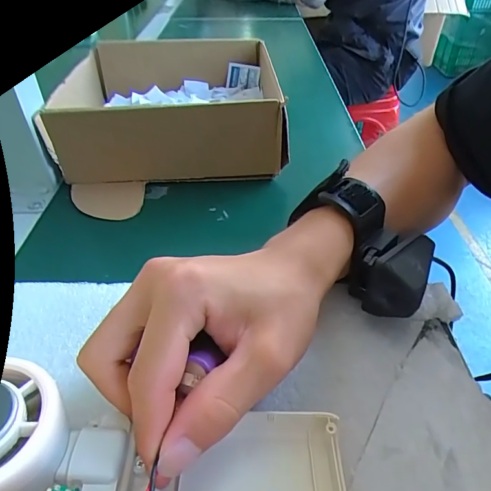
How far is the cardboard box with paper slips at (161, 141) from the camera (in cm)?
43.3
